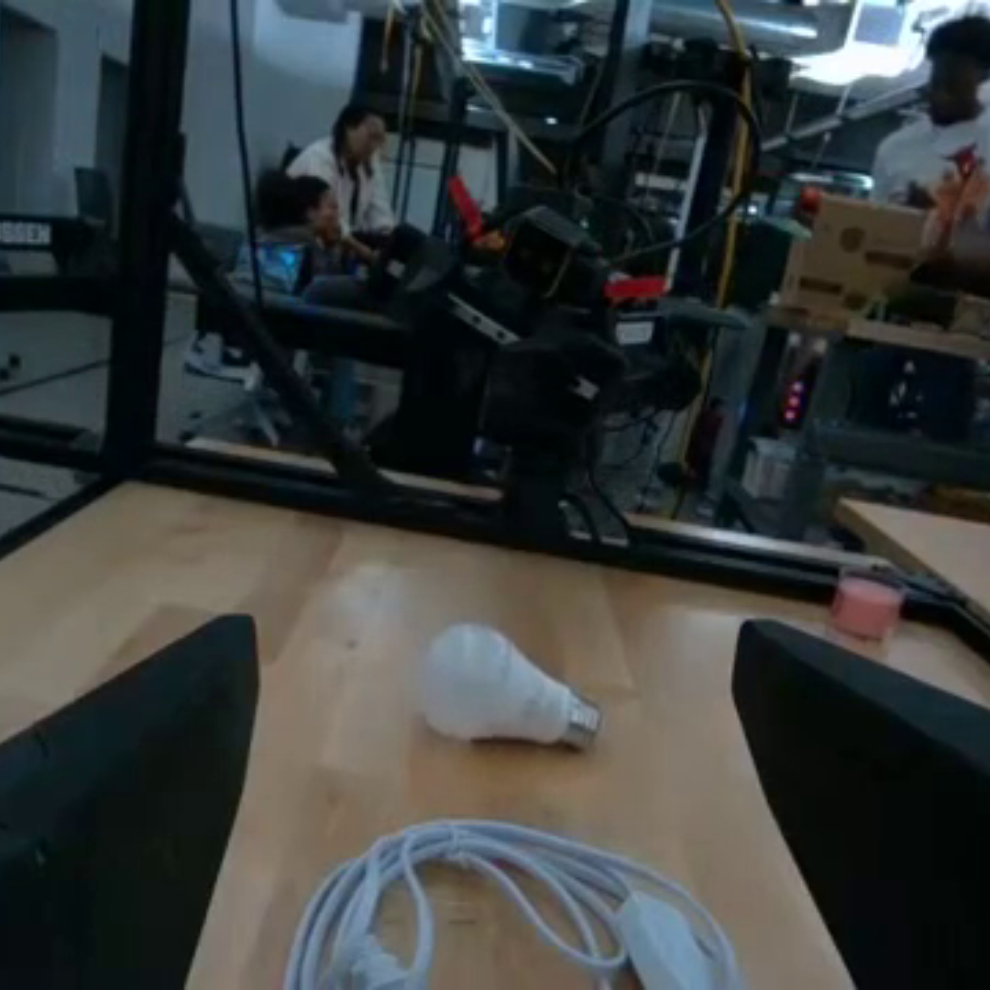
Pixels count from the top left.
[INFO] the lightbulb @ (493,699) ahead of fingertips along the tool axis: 11.6 in
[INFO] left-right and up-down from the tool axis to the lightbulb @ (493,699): 1.2 in right, 7.8 in down
